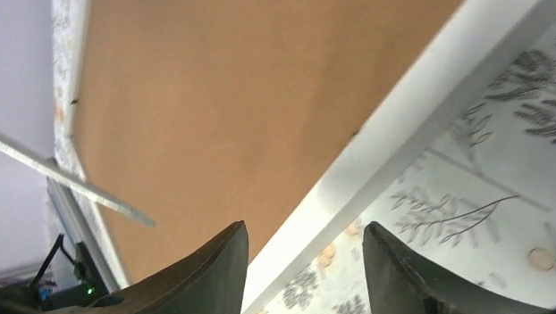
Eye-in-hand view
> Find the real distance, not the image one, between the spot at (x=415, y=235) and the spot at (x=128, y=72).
The spot at (x=415, y=235) and the spot at (x=128, y=72) sit about 28cm from each other.
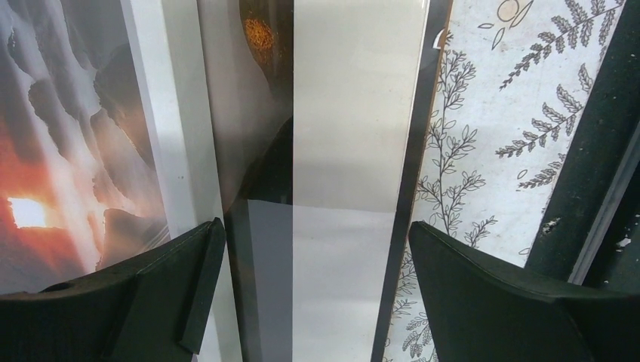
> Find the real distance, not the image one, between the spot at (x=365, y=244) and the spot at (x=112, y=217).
The spot at (x=365, y=244) and the spot at (x=112, y=217) sit about 14cm from each other.
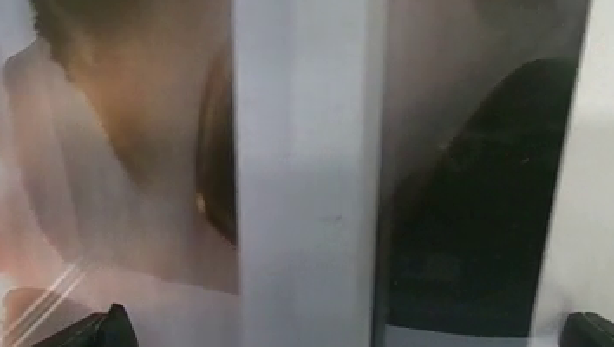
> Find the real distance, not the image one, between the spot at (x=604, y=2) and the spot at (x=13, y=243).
The spot at (x=604, y=2) and the spot at (x=13, y=243) sit about 13cm from each other.
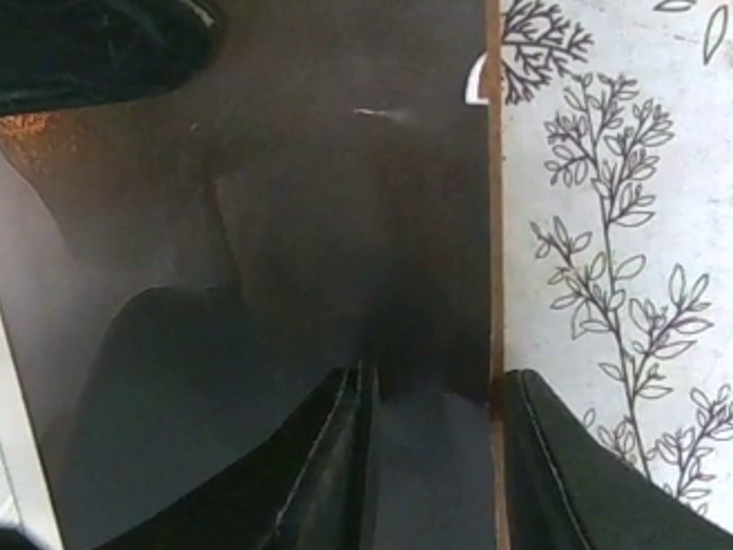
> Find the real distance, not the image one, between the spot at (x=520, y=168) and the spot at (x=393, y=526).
The spot at (x=520, y=168) and the spot at (x=393, y=526) sit about 7cm from each other.
